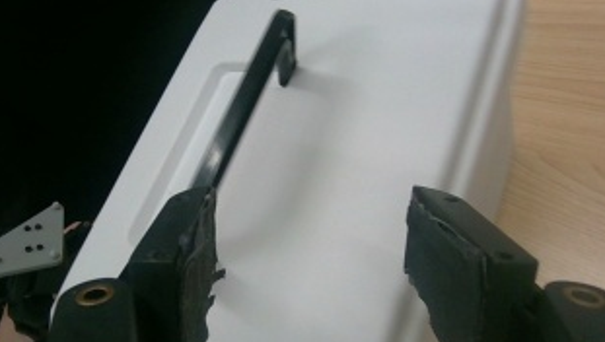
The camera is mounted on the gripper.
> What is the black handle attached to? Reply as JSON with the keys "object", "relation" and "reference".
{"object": "black handle", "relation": "on", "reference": "white box"}
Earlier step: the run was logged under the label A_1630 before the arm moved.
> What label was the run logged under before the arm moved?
The run was logged under the label A_1630.
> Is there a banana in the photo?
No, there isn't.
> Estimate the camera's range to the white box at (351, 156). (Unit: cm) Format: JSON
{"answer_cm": 17.9}
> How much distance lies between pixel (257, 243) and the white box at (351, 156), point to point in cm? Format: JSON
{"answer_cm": 5.4}
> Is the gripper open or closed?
The gripper is open, with a wide gap between its two fingers.
